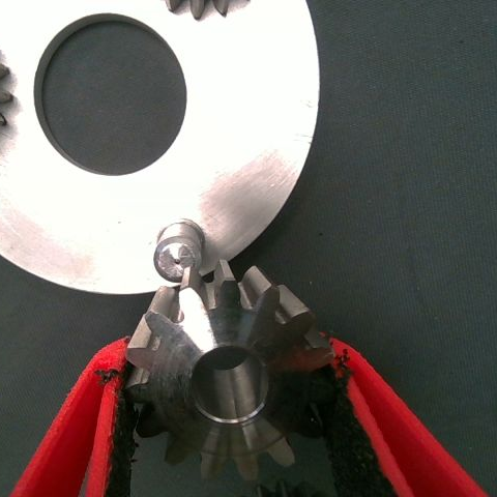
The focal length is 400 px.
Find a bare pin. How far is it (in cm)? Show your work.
Location: (176, 252)
Edge pixels: (156, 246), (201, 256)
Apparent size = √((201 − 156)² + (256 − 246)²) = 46 px
Physical size ≈ 1.3 cm
Distance from the camera = focal length × physical size ÷ apparent size = 400 × 1.3 ÷ 46 = 11.3 cm
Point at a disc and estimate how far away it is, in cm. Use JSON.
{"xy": [267, 155], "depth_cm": 13.5}
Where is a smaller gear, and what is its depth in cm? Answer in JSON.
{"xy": [231, 388], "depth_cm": 8.0}
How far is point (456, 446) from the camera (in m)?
0.170
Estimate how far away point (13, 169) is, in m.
0.137
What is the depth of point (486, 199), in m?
0.145
